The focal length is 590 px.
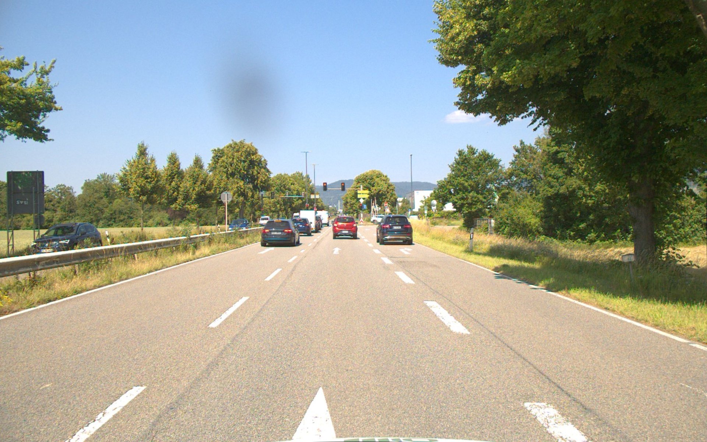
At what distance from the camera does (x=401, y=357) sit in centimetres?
648

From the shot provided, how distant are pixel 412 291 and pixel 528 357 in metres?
5.83

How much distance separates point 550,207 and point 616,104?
25.7 meters

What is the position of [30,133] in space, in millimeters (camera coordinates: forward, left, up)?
(31159, 17263, 4190)

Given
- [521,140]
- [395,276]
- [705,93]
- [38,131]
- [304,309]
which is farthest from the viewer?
[521,140]

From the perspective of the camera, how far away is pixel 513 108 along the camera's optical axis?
19310 mm

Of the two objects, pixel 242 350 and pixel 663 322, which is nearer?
pixel 242 350

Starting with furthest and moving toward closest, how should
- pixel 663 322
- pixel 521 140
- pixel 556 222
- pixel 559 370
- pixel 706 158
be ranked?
pixel 521 140 → pixel 556 222 → pixel 706 158 → pixel 663 322 → pixel 559 370

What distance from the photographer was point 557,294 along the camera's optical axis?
1201 cm

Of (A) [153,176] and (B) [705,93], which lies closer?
(B) [705,93]

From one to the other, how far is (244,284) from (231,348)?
21.7 ft

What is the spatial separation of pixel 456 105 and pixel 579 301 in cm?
997

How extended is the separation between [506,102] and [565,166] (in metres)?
26.5

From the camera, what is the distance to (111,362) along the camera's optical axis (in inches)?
248

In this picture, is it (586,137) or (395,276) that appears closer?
(395,276)

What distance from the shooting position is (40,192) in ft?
109

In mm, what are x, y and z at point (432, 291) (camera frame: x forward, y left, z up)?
(12359, -1518, -1462)

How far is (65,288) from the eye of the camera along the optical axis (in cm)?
1152

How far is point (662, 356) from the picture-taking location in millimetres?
6623

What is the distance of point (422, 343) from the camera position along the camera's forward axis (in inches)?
287

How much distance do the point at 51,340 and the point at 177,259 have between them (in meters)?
12.1

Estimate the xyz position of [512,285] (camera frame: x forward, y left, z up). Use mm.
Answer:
(13616, -3500, -1478)

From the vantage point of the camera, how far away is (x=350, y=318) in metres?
8.99
